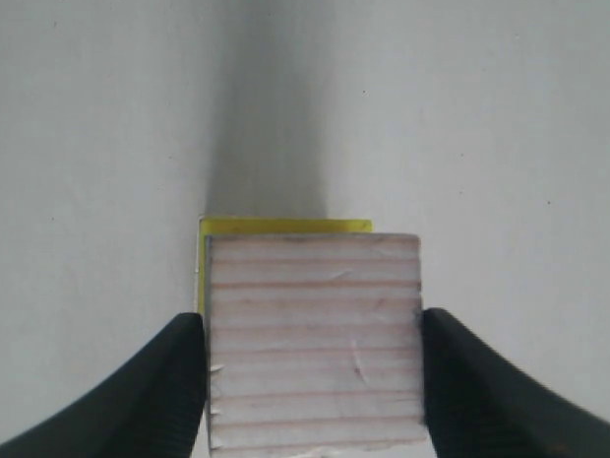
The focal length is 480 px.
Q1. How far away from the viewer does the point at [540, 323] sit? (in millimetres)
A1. About 331 mm from the camera.

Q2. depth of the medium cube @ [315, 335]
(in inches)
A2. It's 4.3 in away.

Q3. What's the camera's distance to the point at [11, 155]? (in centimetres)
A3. It's about 28.4 cm away.

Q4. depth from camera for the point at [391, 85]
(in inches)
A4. 13.0 in, roughly.

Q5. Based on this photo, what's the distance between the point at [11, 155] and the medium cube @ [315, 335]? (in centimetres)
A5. Just about 25.5 cm.

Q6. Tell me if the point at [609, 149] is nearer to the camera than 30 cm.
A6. nope

